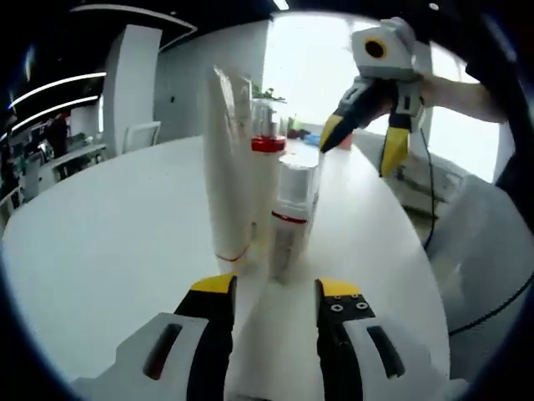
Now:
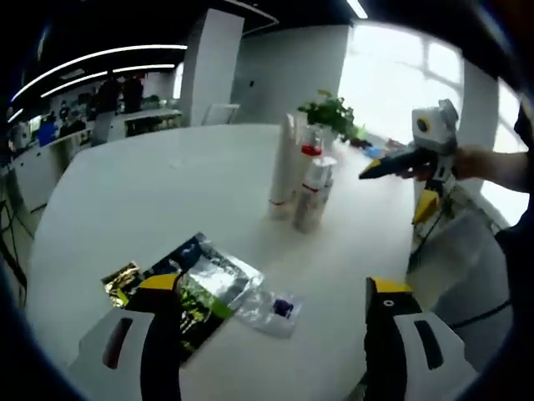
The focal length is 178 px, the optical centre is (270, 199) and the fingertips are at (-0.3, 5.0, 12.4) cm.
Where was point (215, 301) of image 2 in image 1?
out of view
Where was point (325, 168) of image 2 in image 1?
[310, 172]
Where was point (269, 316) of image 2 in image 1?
out of view
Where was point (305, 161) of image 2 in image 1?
[265, 167]
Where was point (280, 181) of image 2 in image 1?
[225, 218]
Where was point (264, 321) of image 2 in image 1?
out of view
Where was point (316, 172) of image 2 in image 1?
[295, 186]
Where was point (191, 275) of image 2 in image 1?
out of view
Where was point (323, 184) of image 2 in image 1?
[311, 204]
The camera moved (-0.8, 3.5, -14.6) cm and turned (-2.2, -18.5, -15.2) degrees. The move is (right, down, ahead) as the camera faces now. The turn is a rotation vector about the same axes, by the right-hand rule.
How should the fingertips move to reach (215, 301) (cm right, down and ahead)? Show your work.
In image 1: out of view, so can't triangulate
Depth by eye ~ 16.9 cm
Right of the camera ~ -6.2 cm
Down from the camera ~ 11.5 cm
Offset = (right, down, depth) - fingertips = (-6.2, 11.5, 16.9) - (-0.3, 5.0, 12.4) = (-5.9, 6.5, 4.5) cm
Between the fingers? no
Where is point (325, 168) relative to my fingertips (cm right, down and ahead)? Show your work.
In image 1: (310, 172)
Lens distortion: small
With the camera's turn undone = (310, 172) rotated by (2.2, 18.5, 15.2) degrees = (385, 182)
Disparity in x = 385 - 325 = 60 px
Pixels from centre = 385 - 270 = 115 px
Depth = (focal length * move right - pixels from centre * move ahead) / disparity = (178 * (-0.8) - 115 * (-14.6)) / 60 = (-142.4 - (-1679)) / 60 = 1536.6 / 60 = 25.6 cm
Right of the camera ~ 8.3 cm
Down from the camera ~ -4.7 cm
Offset = (right, down, depth) - fingertips = (8.3, -4.7, 25.6) - (-0.3, 5.0, 12.4) = (8.6, -9.7, 13.2) cm
Between the fingers? no
